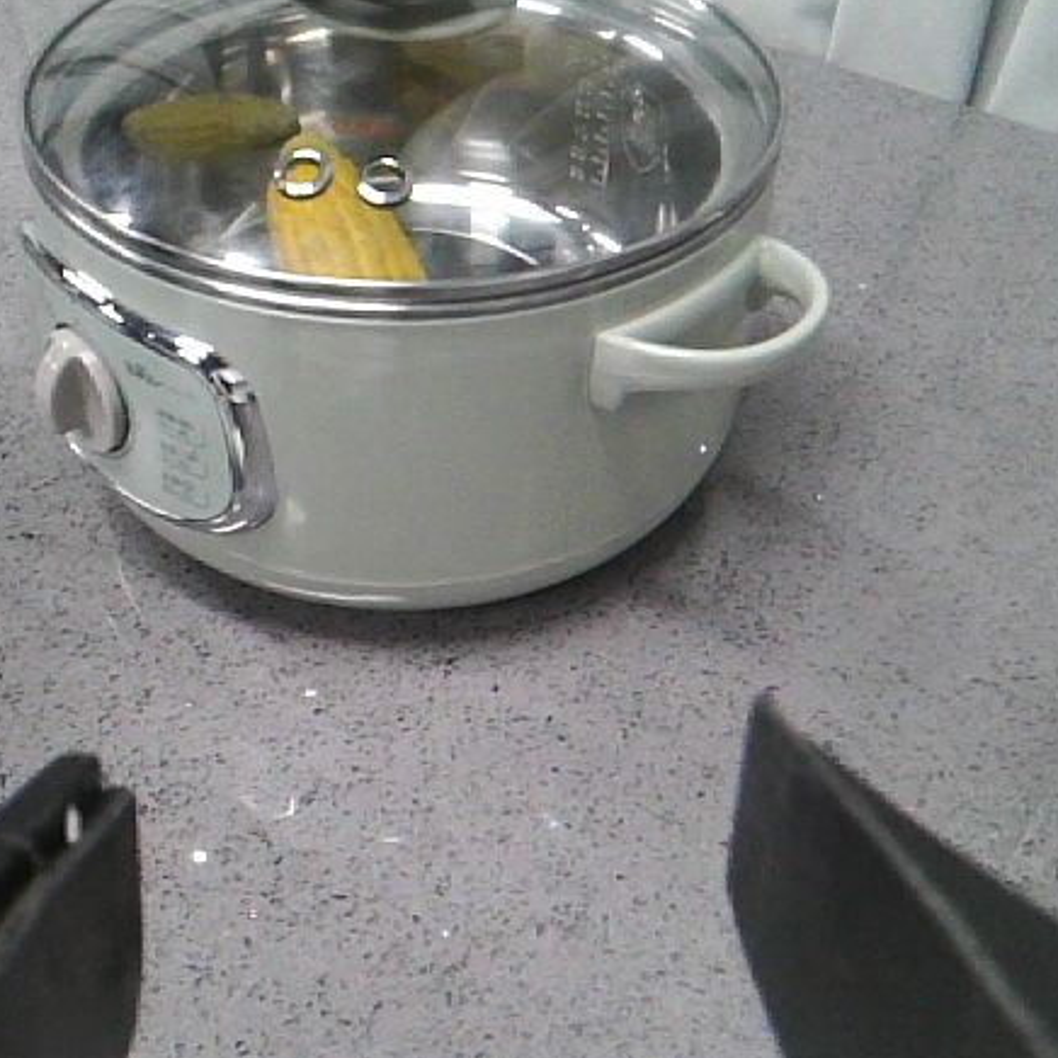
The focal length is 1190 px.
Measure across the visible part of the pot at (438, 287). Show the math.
Actual size ≈ 22.2 cm
Edge pixels: (43, 288), (817, 270)
Apparent size = √((817 − 43)² + (288 − 270)²) = 774 px
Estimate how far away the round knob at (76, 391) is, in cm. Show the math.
Actual size ≈ 3.4 cm
Edge pixels: (42, 357), (126, 441)
Apparent size = √((126 − 42)² + (441 − 357)²) = 119 px
Depth = focal length × actual size ÷ apparent size = 1190 × 3.4 ÷ 119 = 34.0 cm
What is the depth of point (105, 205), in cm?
35.3
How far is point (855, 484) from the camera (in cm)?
45.3
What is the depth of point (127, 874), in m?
0.11
